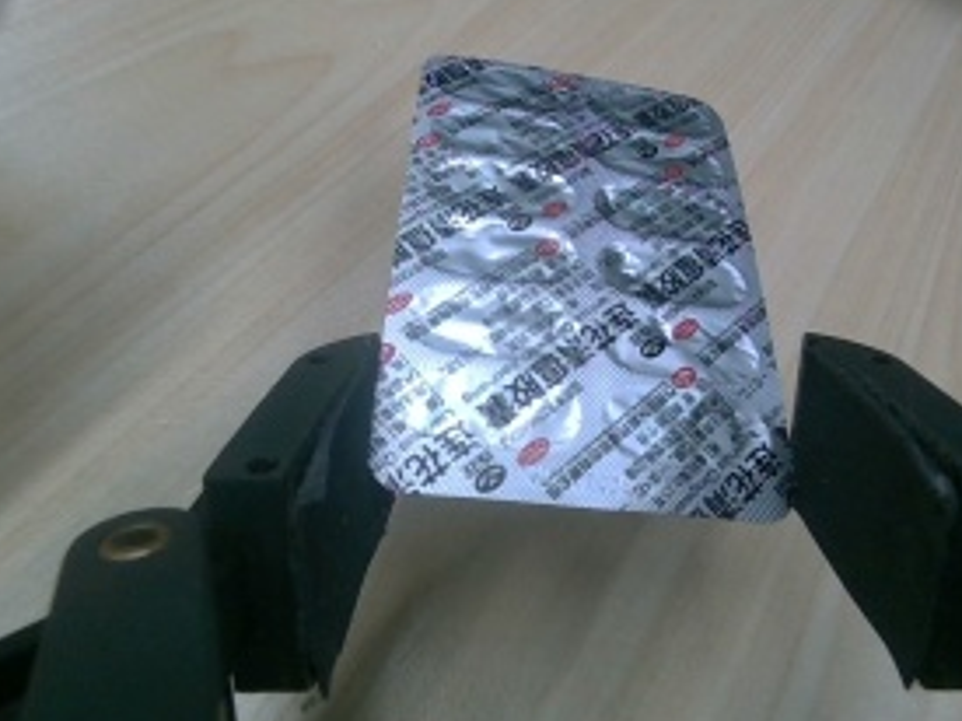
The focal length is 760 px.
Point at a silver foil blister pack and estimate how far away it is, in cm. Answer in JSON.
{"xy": [582, 383], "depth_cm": 9.0}
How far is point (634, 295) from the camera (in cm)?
9.7
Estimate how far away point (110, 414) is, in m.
0.124
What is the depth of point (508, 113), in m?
0.118
